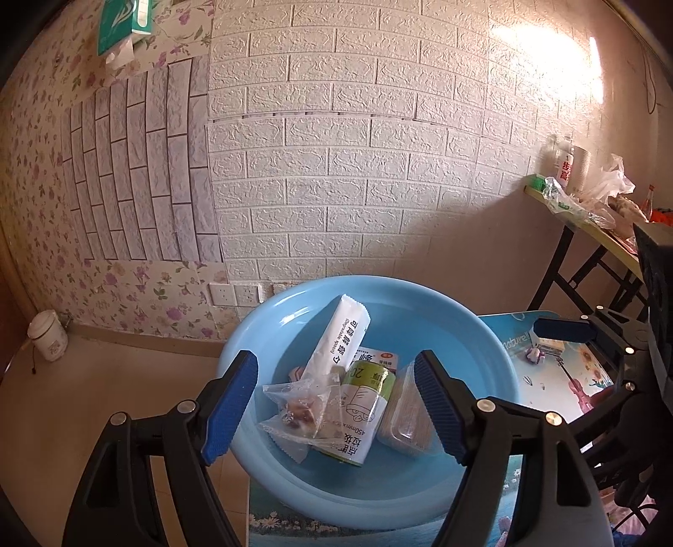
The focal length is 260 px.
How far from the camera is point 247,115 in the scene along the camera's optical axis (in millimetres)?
482

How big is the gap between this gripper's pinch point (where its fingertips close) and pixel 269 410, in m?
0.115

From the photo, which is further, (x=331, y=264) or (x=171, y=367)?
(x=171, y=367)

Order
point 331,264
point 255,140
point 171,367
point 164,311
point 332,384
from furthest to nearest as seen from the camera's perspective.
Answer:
point 171,367 → point 164,311 → point 331,264 → point 255,140 → point 332,384

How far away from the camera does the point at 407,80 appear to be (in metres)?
0.444

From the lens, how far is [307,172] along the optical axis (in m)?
0.579

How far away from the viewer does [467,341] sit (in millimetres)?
241

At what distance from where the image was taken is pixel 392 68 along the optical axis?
427mm

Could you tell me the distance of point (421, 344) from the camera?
286 mm

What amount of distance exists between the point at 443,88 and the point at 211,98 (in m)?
0.558

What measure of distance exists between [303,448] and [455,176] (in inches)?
26.69

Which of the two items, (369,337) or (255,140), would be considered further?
(255,140)

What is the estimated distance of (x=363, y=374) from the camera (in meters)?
0.217

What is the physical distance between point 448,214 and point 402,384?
22.39 inches

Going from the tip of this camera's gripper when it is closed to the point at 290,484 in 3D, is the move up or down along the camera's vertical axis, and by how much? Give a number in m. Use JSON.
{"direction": "down", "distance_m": 0.083}

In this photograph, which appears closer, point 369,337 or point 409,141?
point 369,337

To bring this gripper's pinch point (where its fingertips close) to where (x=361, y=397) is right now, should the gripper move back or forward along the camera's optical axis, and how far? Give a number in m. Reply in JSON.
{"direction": "forward", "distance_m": 0.073}

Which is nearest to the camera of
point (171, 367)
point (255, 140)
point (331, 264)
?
point (255, 140)

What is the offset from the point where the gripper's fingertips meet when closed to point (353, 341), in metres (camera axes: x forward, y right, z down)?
(0.140, 0.019, 0.025)

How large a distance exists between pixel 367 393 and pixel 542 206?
0.853 m

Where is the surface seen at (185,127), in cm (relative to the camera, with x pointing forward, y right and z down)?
(47.6, -37.6, -39.5)

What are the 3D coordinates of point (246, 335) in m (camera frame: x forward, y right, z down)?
(0.221, -0.080, 0.045)

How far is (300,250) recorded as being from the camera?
70.2cm

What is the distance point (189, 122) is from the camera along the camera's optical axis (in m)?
0.469

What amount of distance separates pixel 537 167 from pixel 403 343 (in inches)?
28.94

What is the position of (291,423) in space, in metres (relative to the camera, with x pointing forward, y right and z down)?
(0.182, -0.035, 0.109)

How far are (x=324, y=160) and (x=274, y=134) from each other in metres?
0.135
